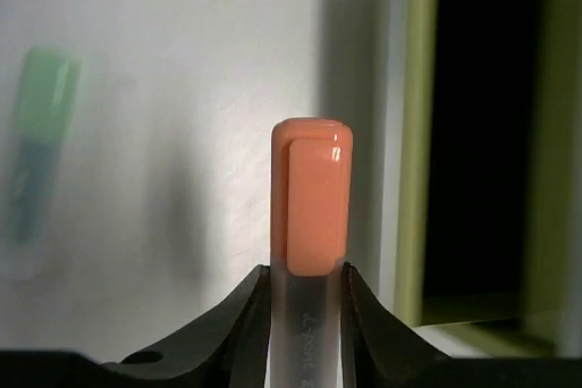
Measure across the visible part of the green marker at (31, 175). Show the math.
Physical size ≈ 12.1 cm
Opposite edges: (13, 275), (54, 50)
Size in pixels = √((54 - 13)² + (275 - 50)²) = 229 px
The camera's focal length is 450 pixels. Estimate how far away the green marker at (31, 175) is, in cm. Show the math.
Depth = focal length · physical size / size in pixels = 450 · 12.1 / 229 = 23.8 cm
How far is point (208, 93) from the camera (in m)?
0.263
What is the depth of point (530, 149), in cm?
28.8
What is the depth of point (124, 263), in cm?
25.7
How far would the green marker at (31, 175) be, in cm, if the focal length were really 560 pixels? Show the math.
Depth = focal length · physical size / size in pixels = 560 · 12.1 / 229 = 29.6 cm
